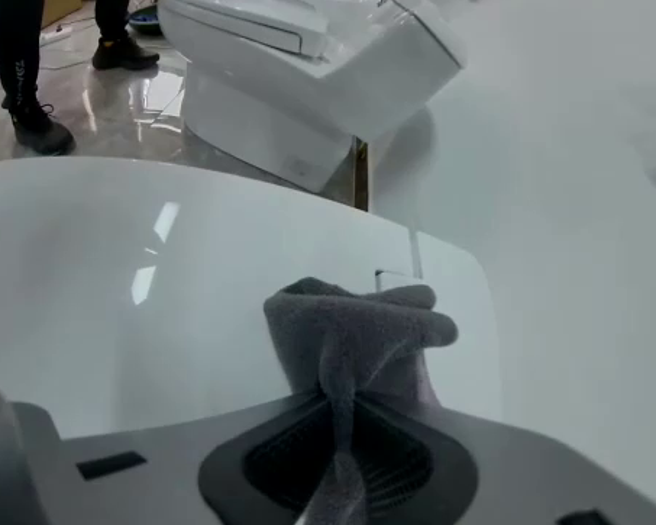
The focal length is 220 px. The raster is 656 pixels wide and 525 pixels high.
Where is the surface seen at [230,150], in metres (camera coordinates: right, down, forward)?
(-0.320, -0.375, 0.668)

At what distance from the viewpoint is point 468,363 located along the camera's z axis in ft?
0.58

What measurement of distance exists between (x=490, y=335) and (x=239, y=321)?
0.26m

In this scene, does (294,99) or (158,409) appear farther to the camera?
(294,99)

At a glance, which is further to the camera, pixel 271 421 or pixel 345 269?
pixel 345 269

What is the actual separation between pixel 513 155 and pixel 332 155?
1.672 feet

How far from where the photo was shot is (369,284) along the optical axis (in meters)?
0.15

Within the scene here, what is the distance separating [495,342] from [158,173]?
350mm

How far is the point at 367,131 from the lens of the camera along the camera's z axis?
528 mm

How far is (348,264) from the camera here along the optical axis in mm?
148

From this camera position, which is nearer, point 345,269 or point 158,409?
point 158,409

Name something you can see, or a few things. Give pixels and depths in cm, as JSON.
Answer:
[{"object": "grey cloth", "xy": [361, 338], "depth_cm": 9.7}]

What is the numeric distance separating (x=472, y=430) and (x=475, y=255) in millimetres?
434

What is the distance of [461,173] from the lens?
1.576 ft

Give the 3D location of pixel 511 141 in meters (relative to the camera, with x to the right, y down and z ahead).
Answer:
(0.399, -0.281, 0.369)

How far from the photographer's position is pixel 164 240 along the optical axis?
10.0 cm

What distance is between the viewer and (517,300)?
29.8 centimetres

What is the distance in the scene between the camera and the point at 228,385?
92 mm
